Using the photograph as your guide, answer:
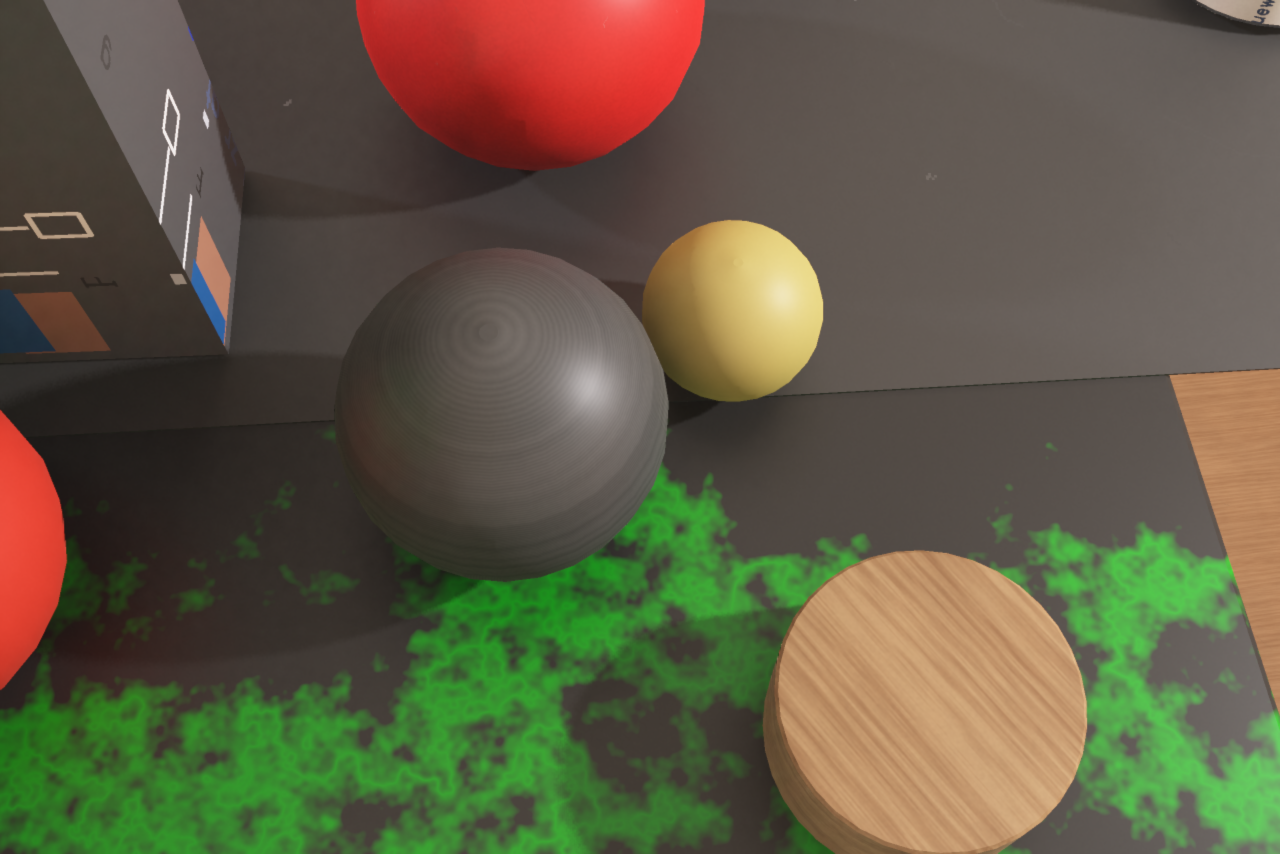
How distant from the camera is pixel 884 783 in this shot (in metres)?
0.261

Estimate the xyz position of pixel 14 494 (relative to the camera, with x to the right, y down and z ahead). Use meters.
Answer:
(-0.116, 0.013, 0.262)

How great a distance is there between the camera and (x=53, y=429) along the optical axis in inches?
12.63

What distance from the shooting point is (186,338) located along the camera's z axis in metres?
0.321

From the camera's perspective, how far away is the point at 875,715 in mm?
267

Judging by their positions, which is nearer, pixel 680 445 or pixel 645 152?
pixel 680 445

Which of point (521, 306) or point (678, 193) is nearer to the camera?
point (521, 306)

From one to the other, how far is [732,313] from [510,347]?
5.7 cm

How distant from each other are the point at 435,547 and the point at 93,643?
8.7cm

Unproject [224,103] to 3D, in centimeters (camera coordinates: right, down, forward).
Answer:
(-10.6, -8.3, 36.1)

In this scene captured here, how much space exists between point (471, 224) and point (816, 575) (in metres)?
0.120

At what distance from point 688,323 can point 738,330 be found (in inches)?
0.42

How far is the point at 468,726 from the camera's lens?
0.292 m

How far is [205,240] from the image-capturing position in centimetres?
31.3

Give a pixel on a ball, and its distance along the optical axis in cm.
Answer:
(732, 310), 29.3 cm

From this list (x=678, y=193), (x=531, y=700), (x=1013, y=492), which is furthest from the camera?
(x=678, y=193)

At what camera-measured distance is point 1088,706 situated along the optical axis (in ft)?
0.969

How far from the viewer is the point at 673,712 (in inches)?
11.58
